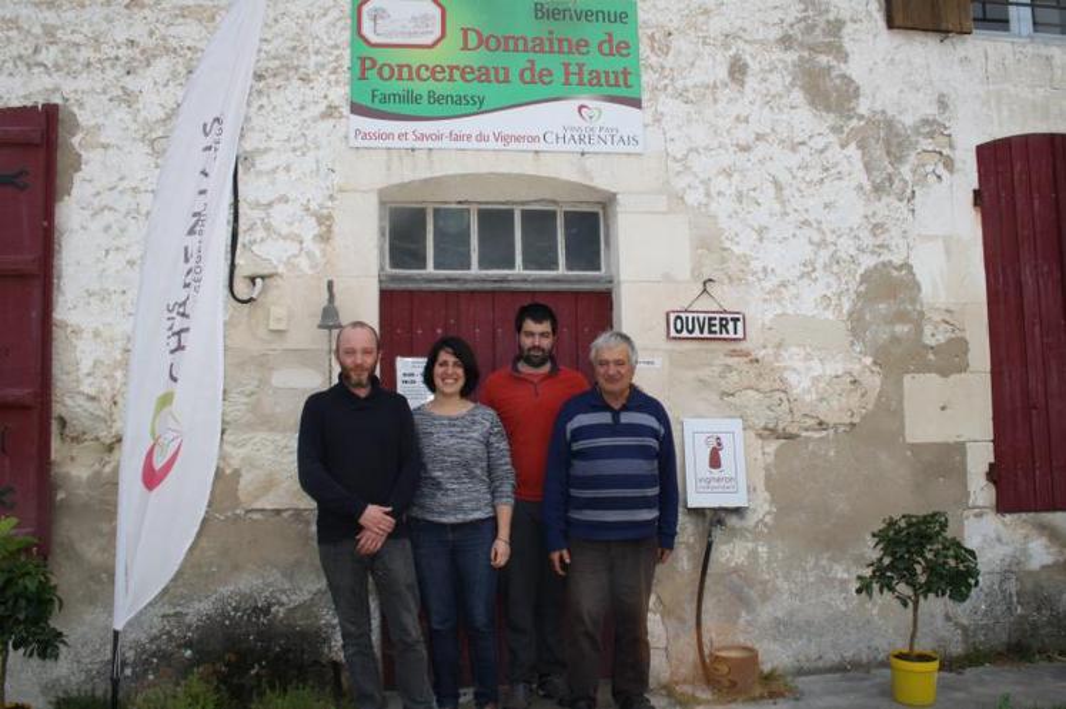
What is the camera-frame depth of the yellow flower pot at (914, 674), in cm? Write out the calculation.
Edges: (914, 651), (914, 707)
True size parallel to the image plane: about 27.2 cm
Size in the image = 707 - 651 = 56 px
Focal length: about 970 px
Distance = focal length * true size / size in the image = 970 * 27.2 / 56 = 471.1 cm
